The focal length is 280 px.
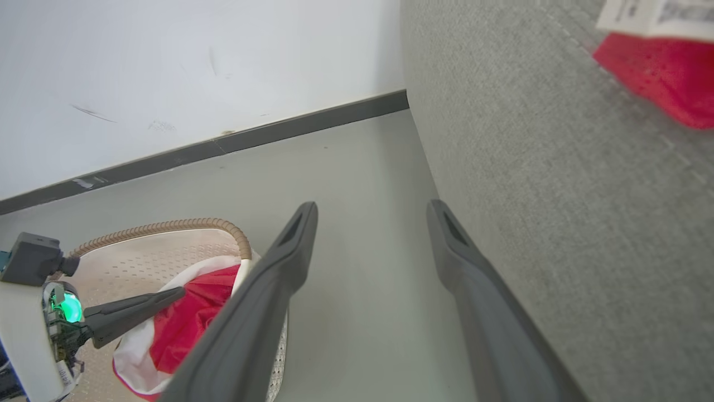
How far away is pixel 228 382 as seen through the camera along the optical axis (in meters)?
0.052

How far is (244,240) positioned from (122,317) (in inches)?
5.05

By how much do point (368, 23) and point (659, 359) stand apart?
430 mm

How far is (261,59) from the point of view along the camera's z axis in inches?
16.12

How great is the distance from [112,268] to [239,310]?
0.428m

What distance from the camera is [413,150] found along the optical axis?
0.477 m

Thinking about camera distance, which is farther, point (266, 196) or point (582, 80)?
point (266, 196)

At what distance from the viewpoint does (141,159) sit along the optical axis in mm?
554

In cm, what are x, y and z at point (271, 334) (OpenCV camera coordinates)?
(-2.2, 3.4, 6.8)

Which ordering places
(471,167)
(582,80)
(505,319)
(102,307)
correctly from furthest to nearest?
(102,307) > (471,167) > (582,80) > (505,319)

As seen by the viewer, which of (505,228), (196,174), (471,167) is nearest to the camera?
(505,228)

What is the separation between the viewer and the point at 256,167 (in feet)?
1.752

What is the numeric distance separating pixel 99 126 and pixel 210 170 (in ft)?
0.647

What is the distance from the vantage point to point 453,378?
30.5 cm

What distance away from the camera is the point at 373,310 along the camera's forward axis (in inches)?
14.18

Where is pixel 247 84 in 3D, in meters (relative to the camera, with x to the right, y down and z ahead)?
(-0.181, -0.183, 0.444)

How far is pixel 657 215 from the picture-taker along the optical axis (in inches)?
2.89

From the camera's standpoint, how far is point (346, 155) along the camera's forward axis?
1.649ft

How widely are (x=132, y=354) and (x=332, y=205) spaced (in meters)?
0.302

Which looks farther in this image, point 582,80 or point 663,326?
point 582,80

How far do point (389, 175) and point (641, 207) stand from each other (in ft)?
1.273

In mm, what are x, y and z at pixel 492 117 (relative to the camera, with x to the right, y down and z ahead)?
(68, -40, 138)

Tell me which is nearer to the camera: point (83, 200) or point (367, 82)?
point (367, 82)
